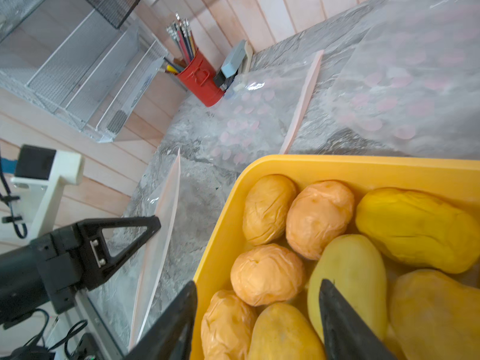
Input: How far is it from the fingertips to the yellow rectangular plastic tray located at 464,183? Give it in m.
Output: 0.171 m
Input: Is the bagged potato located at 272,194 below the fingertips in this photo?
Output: No
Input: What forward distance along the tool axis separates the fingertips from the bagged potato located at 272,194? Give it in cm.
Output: 15.3 cm
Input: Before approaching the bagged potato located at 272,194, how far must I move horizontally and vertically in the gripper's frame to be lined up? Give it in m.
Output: Right 0.014 m, down 0.041 m
